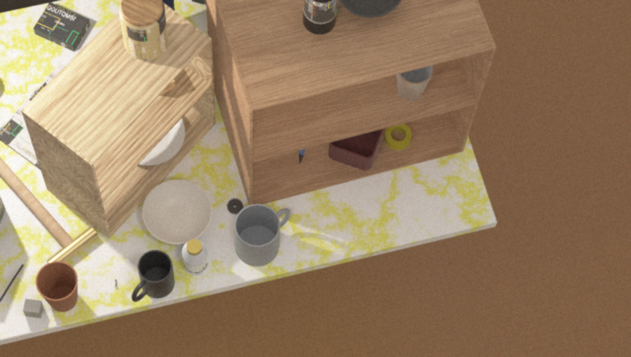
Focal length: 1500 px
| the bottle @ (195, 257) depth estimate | 2.92 meters |
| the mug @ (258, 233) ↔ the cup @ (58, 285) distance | 0.41 meters |
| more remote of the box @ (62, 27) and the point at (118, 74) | The box @ (62, 27) |
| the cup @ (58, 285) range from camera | 2.96 meters |
